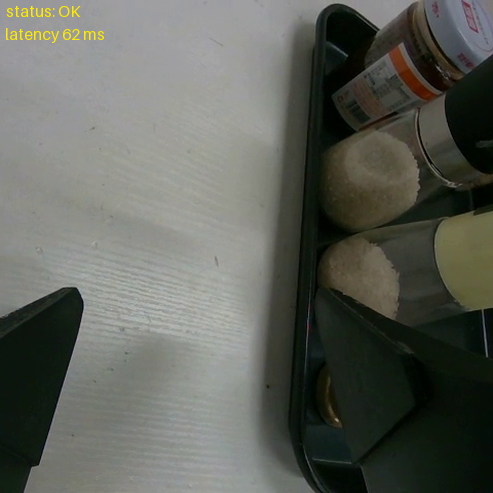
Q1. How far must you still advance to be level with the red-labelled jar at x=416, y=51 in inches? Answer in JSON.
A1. {"value_in": 6.6}

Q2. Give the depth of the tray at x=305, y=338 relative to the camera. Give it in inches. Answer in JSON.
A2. {"value_in": 8.3}

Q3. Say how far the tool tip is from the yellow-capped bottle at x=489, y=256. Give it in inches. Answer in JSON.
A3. {"value_in": 5.1}

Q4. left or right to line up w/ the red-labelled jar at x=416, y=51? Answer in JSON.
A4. {"value": "right"}

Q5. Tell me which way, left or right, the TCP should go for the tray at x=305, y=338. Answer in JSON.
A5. {"value": "right"}

